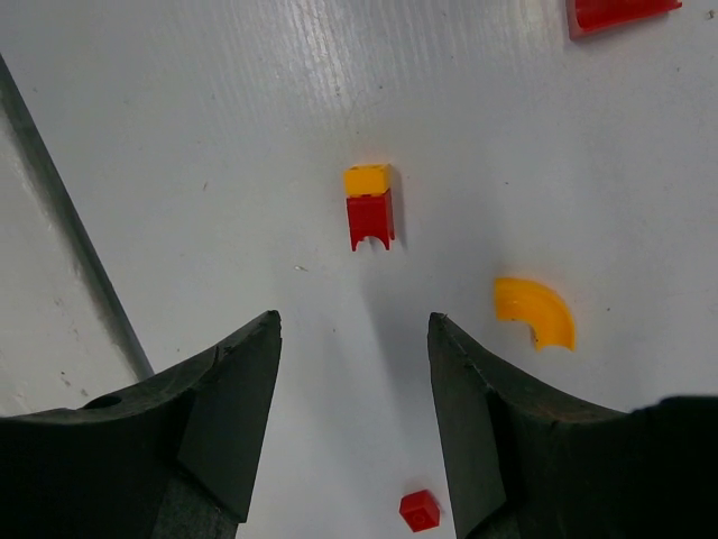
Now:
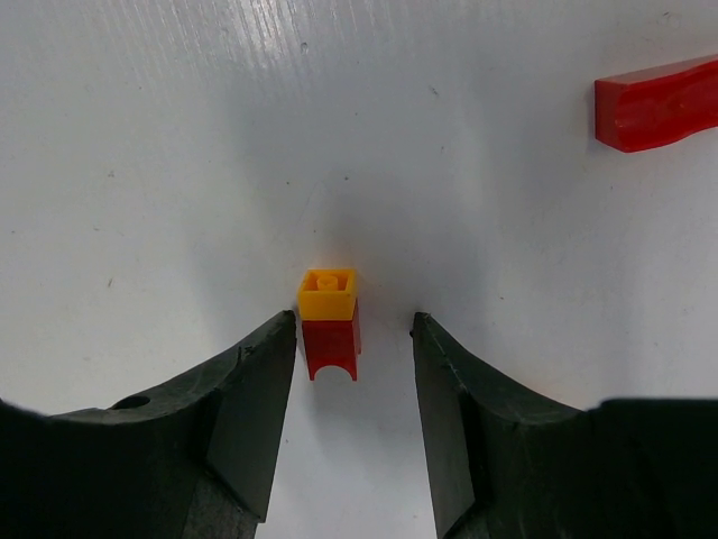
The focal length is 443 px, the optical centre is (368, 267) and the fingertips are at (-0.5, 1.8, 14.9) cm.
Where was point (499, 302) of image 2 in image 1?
[504, 187]
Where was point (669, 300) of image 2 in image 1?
[650, 178]
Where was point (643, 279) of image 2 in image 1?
[625, 158]
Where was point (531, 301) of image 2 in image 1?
[531, 184]
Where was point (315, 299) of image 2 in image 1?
[355, 175]
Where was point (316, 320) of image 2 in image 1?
[357, 196]
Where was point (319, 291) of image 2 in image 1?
[358, 171]
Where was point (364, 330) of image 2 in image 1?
[396, 213]
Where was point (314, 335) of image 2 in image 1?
[354, 211]
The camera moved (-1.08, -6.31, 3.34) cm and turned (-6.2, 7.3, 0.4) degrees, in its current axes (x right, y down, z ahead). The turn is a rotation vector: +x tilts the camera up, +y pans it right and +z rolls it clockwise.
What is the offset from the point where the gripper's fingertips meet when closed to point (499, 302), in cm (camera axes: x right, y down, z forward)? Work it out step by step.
Match in image 1: (504, 187)
Lens distortion: small
With the camera's turn undone = (504, 187) rotated by (6.2, -7.3, -0.4) degrees = (446, 139)
Parallax in y = 139 − 302 = -163 px
Pixels from centre = 139 − 267 = -128 px
Depth = (focal length × move down − pixels from centre × move ahead) / parallax = (443 × (-6.31) − (-128) × 3.34) / (-163) = (-2795.33 − (-427.52)) / (-163) = -2367.81 / (-163) = 14.5 cm
Right of the camera = (x − centre x) × depth / focal length = (499 − 368) × 14.5 / 443 = 4.3 cm
Down from the camera = (y − centre y) × depth / focal length = (302 − 267) × 14.5 / 443 = 1.1 cm
Offset = (right, down, depth) − fingertips = (4.3, 1.1, 14.5) − (-0.5, 1.8, 14.9) = (4.8, -0.7, -0.4) cm
Between the fingers? maybe
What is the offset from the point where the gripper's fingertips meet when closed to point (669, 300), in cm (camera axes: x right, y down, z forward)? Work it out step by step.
Match in image 1: (650, 178)
Lens distortion: small
With the camera's turn undone = (650, 178) rotated by (6.2, -7.3, -0.4) degrees = (582, 133)
Parallax in y = 133 − 300 = -167 px
Pixels from centre = 133 − 267 = -134 px
Depth = (focal length × move down − pixels from centre × move ahead) / parallax = (443 × (-6.31) − (-134) × 3.34) / (-167) = (-2795.33 − (-447.56)) / (-167) = -2347.77 / (-167) = 14.1 cm
Right of the camera = (x − centre x) × depth / focal length = (669 − 368) × 14.1 / 443 = 9.6 cm
Down from the camera = (y − centre y) × depth / focal length = (300 − 267) × 14.1 / 443 = 1.1 cm
Offset = (right, down, depth) − fingertips = (9.6, 1.1, 14.1) − (-0.5, 1.8, 14.9) = (10.1, -0.7, -0.8) cm
Between the fingers? no
